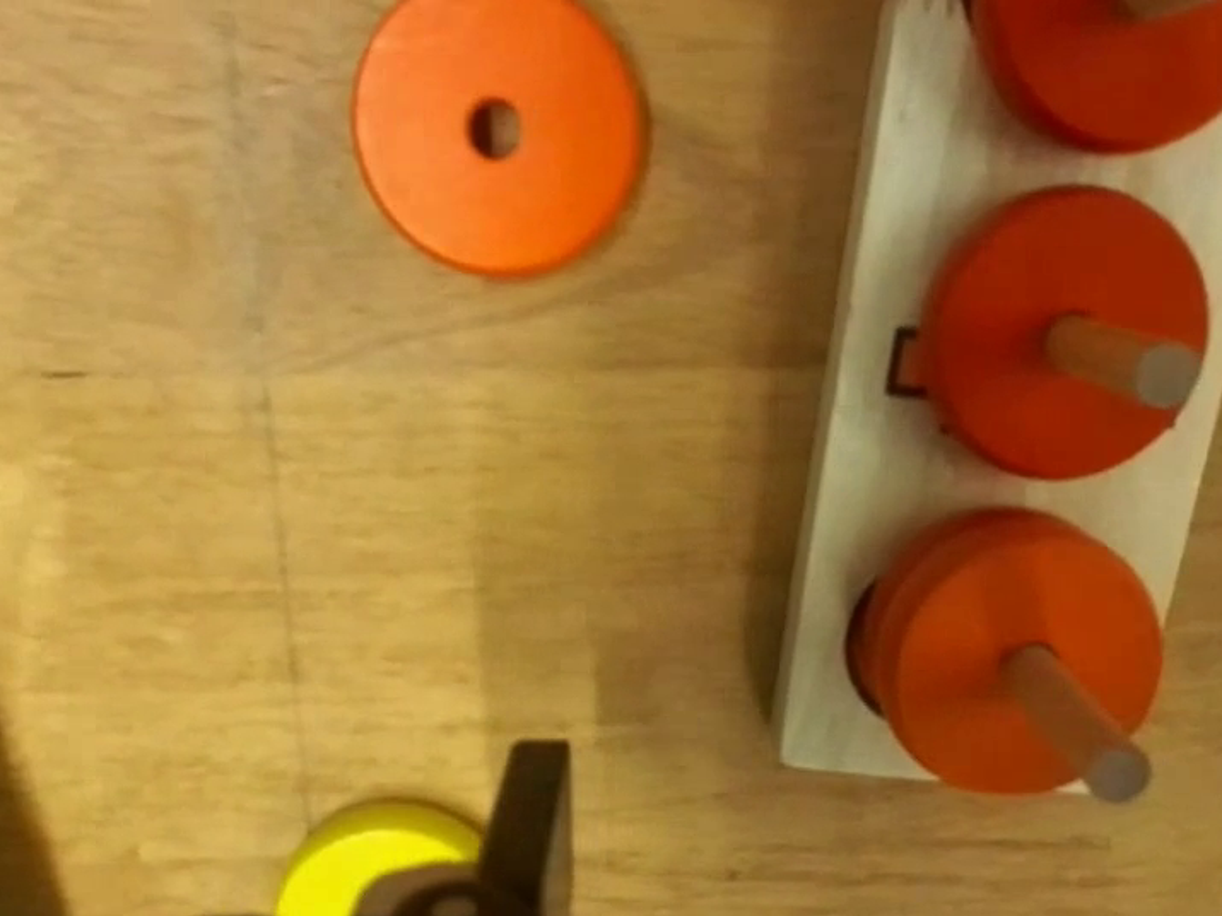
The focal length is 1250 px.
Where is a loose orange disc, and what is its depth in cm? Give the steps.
Position in the image: (429, 152)
Edges: (352, 139), (648, 139)
Apparent span = 648 - 352 = 296 px
Actual span: about 3.8 cm
Depth = focal length * actual span / apparent span = 1250 * 3.8 / 296 = 16.0 cm
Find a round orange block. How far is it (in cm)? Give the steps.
Position in the image: (952, 677)
Edges: (897, 739), (1115, 555)
Apparent span = sqrt((1115 - 897)^2 + (739 - 555)^2) = 285 px
Actual span: about 3.7 cm
Depth = focal length * actual span / apparent span = 1250 * 3.7 / 285 = 16.2 cm
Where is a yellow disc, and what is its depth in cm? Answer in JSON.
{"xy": [364, 853], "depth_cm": 19.6}
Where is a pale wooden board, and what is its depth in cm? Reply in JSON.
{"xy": [836, 665], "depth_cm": 18.8}
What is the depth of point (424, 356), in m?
0.182
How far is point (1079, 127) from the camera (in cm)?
15.3
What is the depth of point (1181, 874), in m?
0.211
